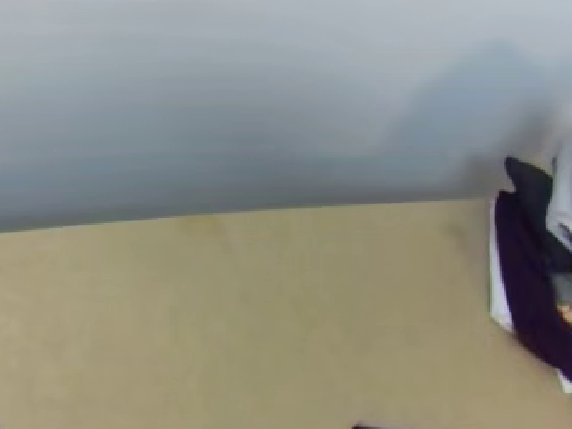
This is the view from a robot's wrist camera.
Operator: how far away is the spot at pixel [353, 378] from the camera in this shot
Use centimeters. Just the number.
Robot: 49.5
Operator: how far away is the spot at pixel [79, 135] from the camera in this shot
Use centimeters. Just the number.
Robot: 55.0
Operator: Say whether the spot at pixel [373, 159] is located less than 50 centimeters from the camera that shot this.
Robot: no
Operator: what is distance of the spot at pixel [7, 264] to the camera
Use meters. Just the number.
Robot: 0.412
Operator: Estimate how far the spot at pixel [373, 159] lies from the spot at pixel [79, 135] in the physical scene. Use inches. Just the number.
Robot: 16.0
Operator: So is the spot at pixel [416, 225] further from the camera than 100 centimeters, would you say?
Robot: no
